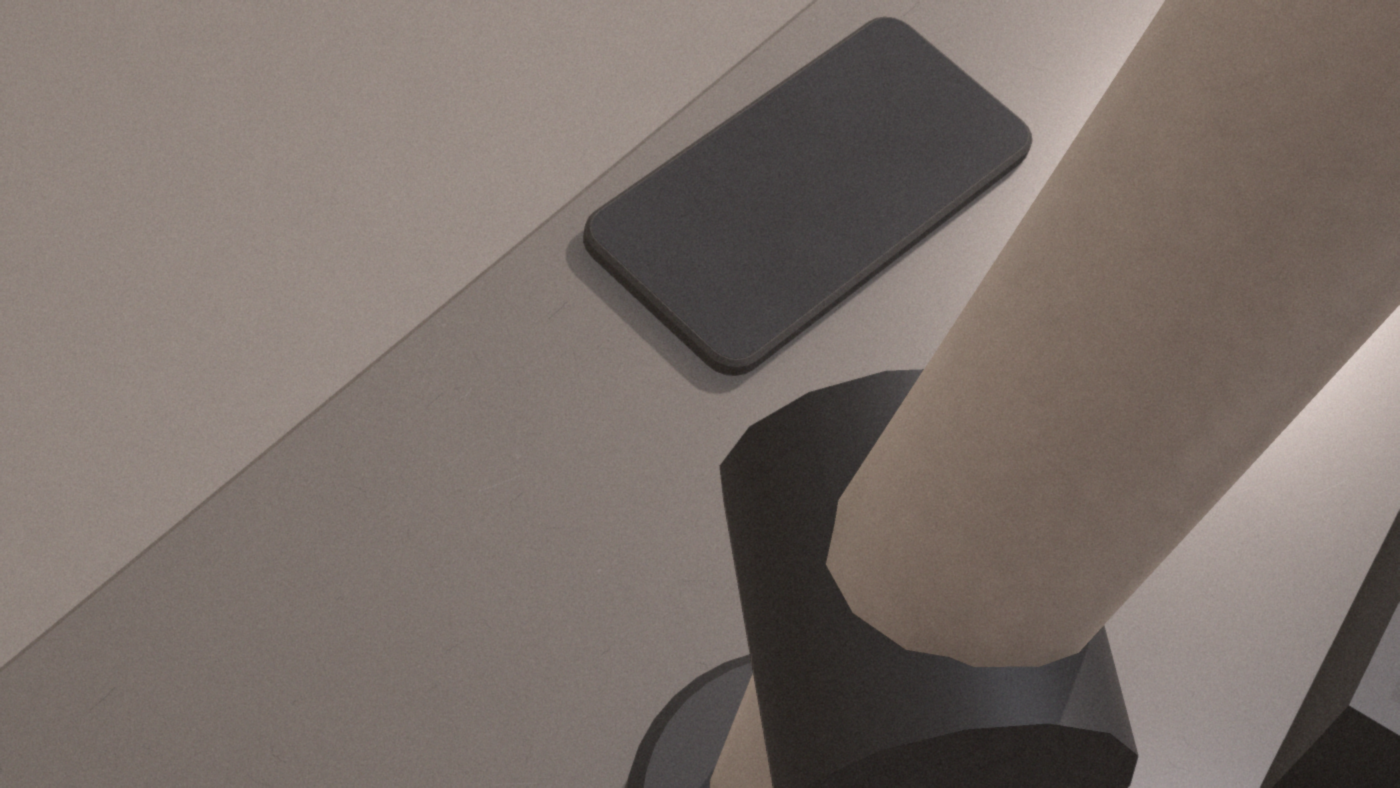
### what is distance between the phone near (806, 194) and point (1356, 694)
9.4 in.

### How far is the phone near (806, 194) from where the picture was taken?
28.4 in.

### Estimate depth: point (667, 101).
69.5 in.

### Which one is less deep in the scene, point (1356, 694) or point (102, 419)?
Point (1356, 694).

